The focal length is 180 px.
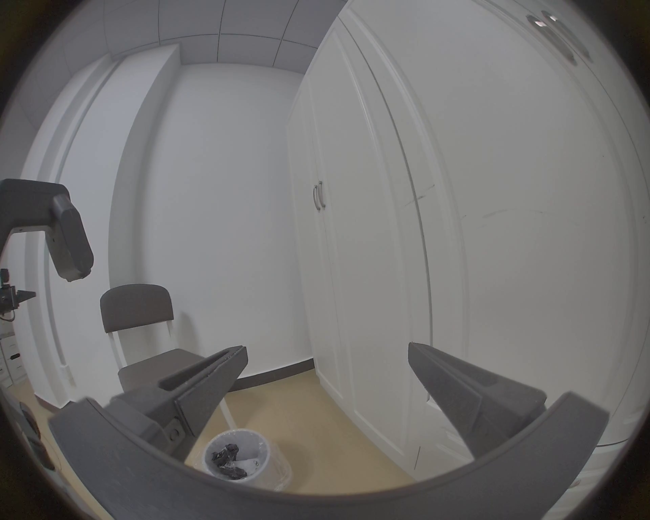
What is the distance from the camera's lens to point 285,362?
112.9 cm

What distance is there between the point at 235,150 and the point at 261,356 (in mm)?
1485

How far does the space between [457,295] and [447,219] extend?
0.427 feet

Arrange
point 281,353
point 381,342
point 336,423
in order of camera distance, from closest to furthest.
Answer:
1. point 381,342
2. point 336,423
3. point 281,353

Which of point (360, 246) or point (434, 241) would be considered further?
point (360, 246)

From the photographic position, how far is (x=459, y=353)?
24.6cm

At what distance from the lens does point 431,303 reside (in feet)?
0.996

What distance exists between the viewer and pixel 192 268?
0.927 m

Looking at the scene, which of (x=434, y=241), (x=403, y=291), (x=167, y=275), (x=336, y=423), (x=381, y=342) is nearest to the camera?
(x=434, y=241)

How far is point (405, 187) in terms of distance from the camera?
1.066 feet

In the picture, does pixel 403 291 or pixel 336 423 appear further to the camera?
pixel 336 423

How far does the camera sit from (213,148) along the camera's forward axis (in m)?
1.001

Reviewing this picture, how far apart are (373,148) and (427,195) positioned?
0.659 feet

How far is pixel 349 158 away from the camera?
478 mm

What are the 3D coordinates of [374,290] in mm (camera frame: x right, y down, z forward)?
(131, 78, 454)

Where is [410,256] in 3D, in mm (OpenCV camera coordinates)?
(176, -9, 338)

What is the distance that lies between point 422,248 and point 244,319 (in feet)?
3.590

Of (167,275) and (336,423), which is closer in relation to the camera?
(336,423)

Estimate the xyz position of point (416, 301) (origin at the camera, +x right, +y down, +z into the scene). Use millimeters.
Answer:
(190, 85, 336)

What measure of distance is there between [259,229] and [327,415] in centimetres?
118.6

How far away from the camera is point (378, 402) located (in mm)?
467

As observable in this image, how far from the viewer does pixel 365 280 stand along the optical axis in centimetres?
48.8

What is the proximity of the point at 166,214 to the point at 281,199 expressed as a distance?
796 millimetres
